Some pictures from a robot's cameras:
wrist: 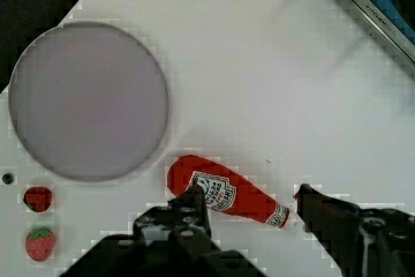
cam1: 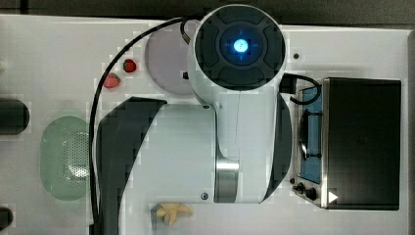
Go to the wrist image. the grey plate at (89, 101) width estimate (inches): 9
